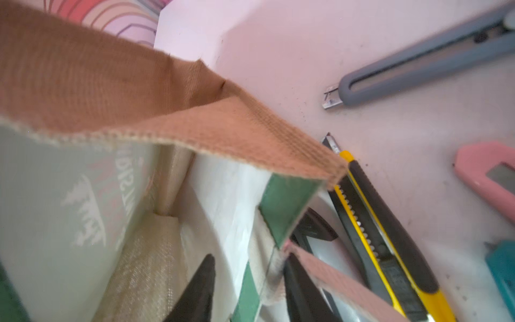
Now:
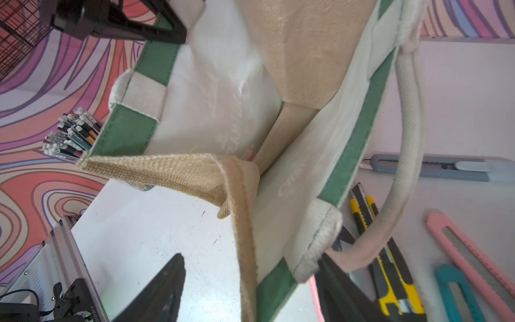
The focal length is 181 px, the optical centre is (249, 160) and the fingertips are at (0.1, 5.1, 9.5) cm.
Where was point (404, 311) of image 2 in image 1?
out of view
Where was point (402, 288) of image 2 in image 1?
[416, 300]
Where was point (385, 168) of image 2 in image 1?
[362, 92]
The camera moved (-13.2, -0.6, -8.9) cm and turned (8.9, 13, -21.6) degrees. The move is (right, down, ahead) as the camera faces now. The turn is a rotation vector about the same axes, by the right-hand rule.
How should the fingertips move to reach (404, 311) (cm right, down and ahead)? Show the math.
In image 1: out of view, so can't triangulate
Estimated depth ≈ 19.3 cm
Right of the camera ≈ 16.7 cm
Down from the camera ≈ 15.0 cm
From the fingertips = (right, down, depth) - fingertips = (16.7, 15.0, 19.3) - (0.1, 5.1, 9.5) = (16.6, 9.9, 9.8) cm
Between the fingers? no
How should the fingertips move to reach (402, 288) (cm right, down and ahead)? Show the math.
In image 1: (416, 300)
Lens distortion: small
With the camera's turn undone = (416, 300) rotated by (-8.9, -13, 21.6) degrees = (307, 374)
Disparity in x = 307 - 402 = -95 px
Pixels from centre = 307 - 249 = 58 px
Depth = (focal length × move right - pixels from centre × move ahead) / disparity = (181 × (-13.2) - 58 × (-8.9)) / (-95) = (-2389.2 - (-516.2)) / (-95) = -1873 / (-95) = 19.7 cm
Right of the camera ≈ 16.7 cm
Down from the camera ≈ 13.0 cm
From the fingertips = (right, down, depth) - fingertips = (16.7, 13.0, 19.7) - (0.1, 5.1, 9.5) = (16.6, 7.9, 10.2) cm
Between the fingers? no
